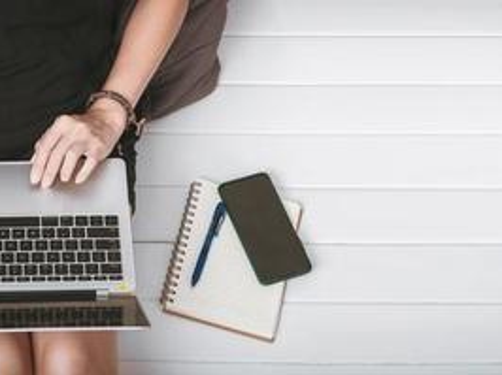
**Camera distance of the silver laptop at (21, 259) (cm)? Tell me briefly.**
The silver laptop at (21, 259) sits about 180 cm away.

**Camera distance of the blue pen at (208, 244) (cm)? Tell me briefly.**
The blue pen at (208, 244) sits about 214 cm away.

**Camera distance of the black smartphone at (265, 228) (cm)? Tell me briefly.**
The black smartphone at (265, 228) sits about 215 cm away.

**Camera distance of the surface at (95, 276) (cm)? Tell me briefly.**
The surface at (95, 276) sits about 180 cm away.

**Camera distance of the spiral notebook at (221, 274) (cm)? Tell me briefly.**
The spiral notebook at (221, 274) sits about 214 cm away.

**Camera distance of the surface at (104, 87) (cm)? Tell me briefly.**
The surface at (104, 87) sits about 187 cm away.

